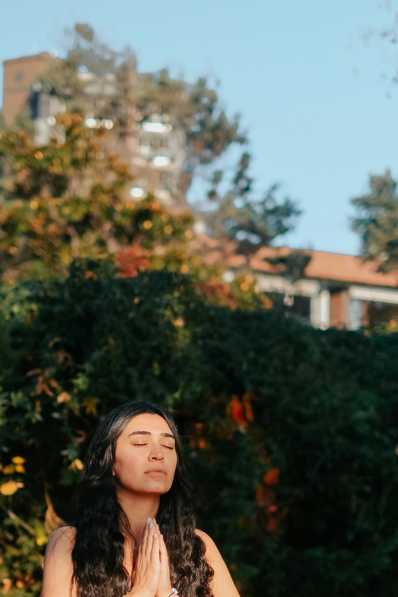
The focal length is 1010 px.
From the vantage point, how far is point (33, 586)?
7265 millimetres

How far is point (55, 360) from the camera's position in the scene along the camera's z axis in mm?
7090

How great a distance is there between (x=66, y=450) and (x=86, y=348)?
0.74 m

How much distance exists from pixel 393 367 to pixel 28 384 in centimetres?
303

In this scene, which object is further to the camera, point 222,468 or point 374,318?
point 374,318

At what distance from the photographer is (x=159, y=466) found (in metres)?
3.52

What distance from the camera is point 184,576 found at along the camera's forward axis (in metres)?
3.58

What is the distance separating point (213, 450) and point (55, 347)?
1466 millimetres

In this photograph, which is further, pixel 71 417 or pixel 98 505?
pixel 71 417

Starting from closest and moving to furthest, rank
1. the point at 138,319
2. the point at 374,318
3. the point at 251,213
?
the point at 138,319 < the point at 374,318 < the point at 251,213

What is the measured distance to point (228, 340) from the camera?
7.64 metres

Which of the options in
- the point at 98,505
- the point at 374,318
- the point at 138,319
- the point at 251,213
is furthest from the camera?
the point at 251,213

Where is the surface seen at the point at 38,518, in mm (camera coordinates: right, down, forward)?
(-1181, 1617, 7333)

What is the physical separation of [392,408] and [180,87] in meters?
25.6

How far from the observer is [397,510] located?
7893 mm

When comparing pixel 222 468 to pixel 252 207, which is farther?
pixel 252 207

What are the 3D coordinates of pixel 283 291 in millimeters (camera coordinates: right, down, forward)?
(965, -69, 11777)

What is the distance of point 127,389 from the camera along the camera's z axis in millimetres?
7173

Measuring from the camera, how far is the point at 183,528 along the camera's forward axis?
12.0ft

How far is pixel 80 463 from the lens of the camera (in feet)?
23.2

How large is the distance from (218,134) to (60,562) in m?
31.6

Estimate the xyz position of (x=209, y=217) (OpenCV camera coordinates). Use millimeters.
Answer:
(323, -2624, 33700)

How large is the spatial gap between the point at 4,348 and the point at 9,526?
1.33 m
